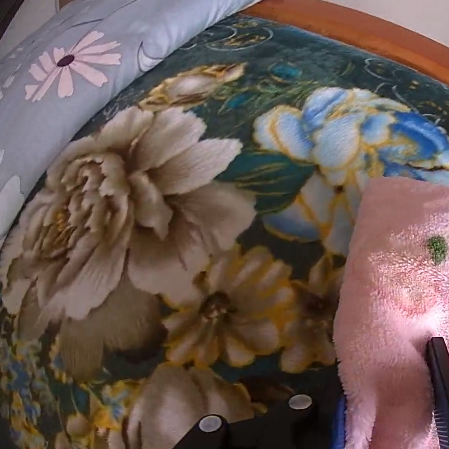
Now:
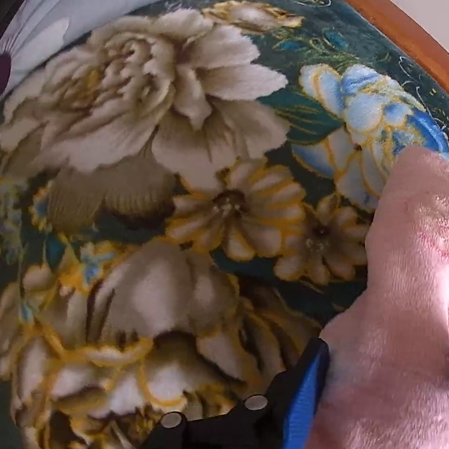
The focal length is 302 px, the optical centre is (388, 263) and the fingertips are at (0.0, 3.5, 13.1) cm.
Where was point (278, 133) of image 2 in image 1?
[245, 209]
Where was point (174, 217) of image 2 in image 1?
[169, 340]
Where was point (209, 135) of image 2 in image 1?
[177, 240]
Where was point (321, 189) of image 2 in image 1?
[307, 257]
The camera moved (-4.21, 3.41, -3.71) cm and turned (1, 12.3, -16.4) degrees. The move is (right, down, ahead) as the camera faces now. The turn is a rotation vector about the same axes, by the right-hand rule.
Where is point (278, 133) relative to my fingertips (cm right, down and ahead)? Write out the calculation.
Same point in image 1: (245, 209)
Lens distortion: significant, but it mostly cancels in the depth
Corrected for the turn = (245, 209) rotated by (-1, -12.3, 16.4) degrees = (182, 155)
Parallax in x = 182 - 278 = -96 px
Pixels from centre = 182 - 388 = -206 px
Depth = (focal length * move right - pixels from centre * move ahead) / parallax = (302 * (-4.21) - (-206) * (-3.71)) / (-96) = (-1271.42 - 764.26) / (-96) = -2035.68 / (-96) = 21.2 cm
Right of the camera ~ -8.6 cm
Down from the camera ~ -10.3 cm
Offset = (right, down, depth) - fingertips = (-8.6, -10.3, 21.2) - (0.0, 3.5, 13.1) = (-8.6, -13.8, 8.1) cm
Would closing now pinch that exact spot? no
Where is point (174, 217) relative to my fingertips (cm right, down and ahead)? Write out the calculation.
Same point in image 1: (169, 340)
Lens distortion: too large to triangulate
Estimated depth ~ 15.1 cm
Right of the camera ~ -13.2 cm
Down from the camera ~ -2.9 cm
Offset = (right, down, depth) - fingertips = (-13.2, -2.9, 15.1) - (0.0, 3.5, 13.1) = (-13.2, -6.4, 2.0) cm
Would closing now pinch that exact spot? no
